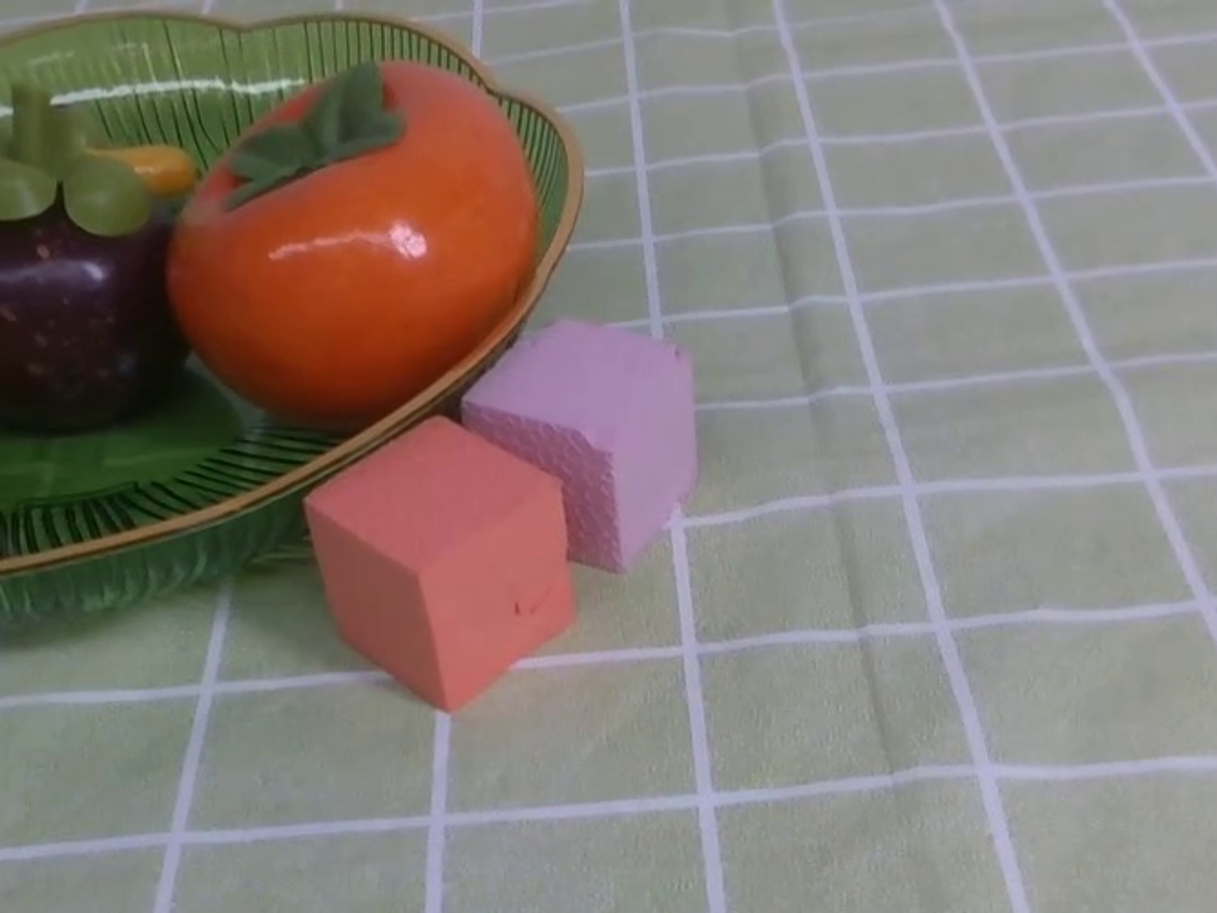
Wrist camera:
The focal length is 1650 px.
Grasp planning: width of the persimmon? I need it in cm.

8.0 cm

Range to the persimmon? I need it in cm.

31.8 cm

